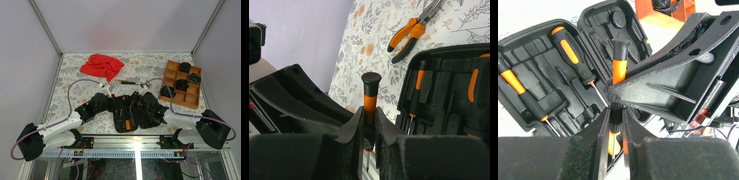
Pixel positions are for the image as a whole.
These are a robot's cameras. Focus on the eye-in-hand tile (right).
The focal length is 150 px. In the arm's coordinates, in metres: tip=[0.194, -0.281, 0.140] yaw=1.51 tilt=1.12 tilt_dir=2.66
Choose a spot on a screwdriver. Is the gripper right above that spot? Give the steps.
Screwdriver: at (619, 67)
Spot straight below the gripper: (572, 108)
Gap right in the picture ~ -0.017 m, ignoring height (the point only appears right of the landing spot because of the viewpoint)
Gap up in the picture ~ 0.036 m
Picture right, in the arm's axes = (cos(yaw), sin(yaw)) = (cos(1.51), sin(1.51)) = (0.061, 0.998)
Picture up, in the arm's axes = (-sin(yaw), cos(yaw)) = (-0.998, 0.061)
Move = gap right * picture right + gap up * picture up = -0.017 * (0.061, 0.998) + 0.036 * (-0.998, 0.061) = (-0.037, -0.015) m
Goal = tip + move = (0.194, -0.281) + (-0.037, -0.015) = (0.157, -0.296) m
Distance to move = sqrt((-0.037)**2 + (-0.015)**2) = 0.040 m
Lined up (within 0.02 m)? 0.040 >= 0.02, so no
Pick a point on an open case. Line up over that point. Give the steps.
Open case: at (532, 56)
Spot straight below the gripper: (572, 108)
Gap right in the picture ~ -0.058 m
Gap up in the picture ~ 0.075 m
Picture right, in the arm's axes = (cos(yaw), sin(yaw)) = (cos(1.51), sin(1.51)) = (0.061, 0.998)
Picture up, in the arm's axes = (-sin(yaw), cos(yaw)) = (-0.998, 0.061)
Move = gap right * picture right + gap up * picture up = -0.058 * (0.061, 0.998) + 0.075 * (-0.998, 0.061) = (-0.078, -0.053) m
Goal = tip + move = (0.194, -0.281) + (-0.078, -0.053) = (0.116, -0.334) m
Distance to move = sqrt((-0.078)**2 + (-0.053)**2) = 0.094 m
Lined up before the move (within 0.02 m)? 0.094 >= 0.02, so no
